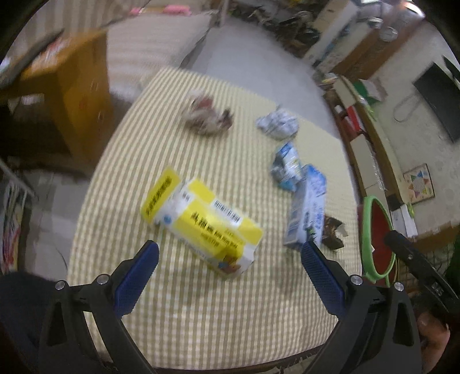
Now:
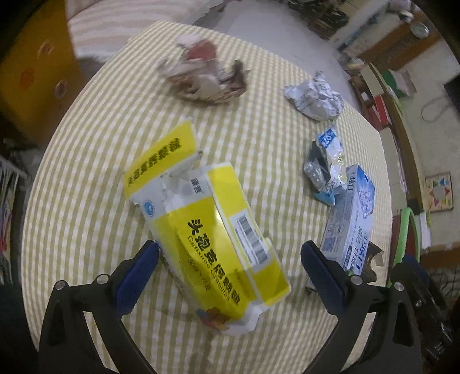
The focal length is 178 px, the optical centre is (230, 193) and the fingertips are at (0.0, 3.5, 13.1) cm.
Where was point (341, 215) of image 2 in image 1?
[300, 196]
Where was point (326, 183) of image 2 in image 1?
[285, 176]
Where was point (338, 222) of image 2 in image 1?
[298, 201]
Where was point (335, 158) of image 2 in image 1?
[291, 161]
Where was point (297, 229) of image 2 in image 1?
[270, 206]
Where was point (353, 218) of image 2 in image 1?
[307, 196]
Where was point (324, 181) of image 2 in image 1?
[283, 175]
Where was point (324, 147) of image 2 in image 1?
[283, 155]
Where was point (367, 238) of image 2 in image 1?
[322, 210]
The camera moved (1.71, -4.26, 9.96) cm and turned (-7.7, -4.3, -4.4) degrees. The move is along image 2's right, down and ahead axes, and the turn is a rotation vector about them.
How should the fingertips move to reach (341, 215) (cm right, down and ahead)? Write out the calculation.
Same point in image 1: (300, 196)
Lens distortion: too large to triangulate
Estimated depth ~ 14.8 cm
Right of the camera ~ 10.9 cm
Down from the camera ~ 2.1 cm
From the fingertips = (right, down, depth) - fingertips = (10.9, 2.1, 14.8) - (0.0, 3.5, 13.1) = (10.9, -1.4, 1.7) cm
Between the fingers? no
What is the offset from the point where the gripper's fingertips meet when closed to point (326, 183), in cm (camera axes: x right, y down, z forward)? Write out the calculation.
Same point in image 1: (285, 176)
Lens distortion: significant, but it mostly cancels in the depth
Corrected for the turn = (285, 176) rotated by (7.7, 4.3, 4.4) degrees = (304, 156)
Parallax in y = 156 - 183 = -27 px
Pixels from centre = 156 - 193 = -37 px
Depth = (focal length * move down - pixels from centre * move ahead) / parallax = (178 * (-4.26) - (-37) * 9.96) / (-27) = (-758.28 - (-368.52)) / (-27) = -389.76 / (-27) = 14.4 cm
Right of the camera ~ 8.7 cm
Down from the camera ~ -0.9 cm
From the fingertips = (right, down, depth) - fingertips = (8.7, -0.9, 14.4) - (0.0, 3.5, 13.1) = (8.7, -4.4, 1.3) cm
Between the fingers? no
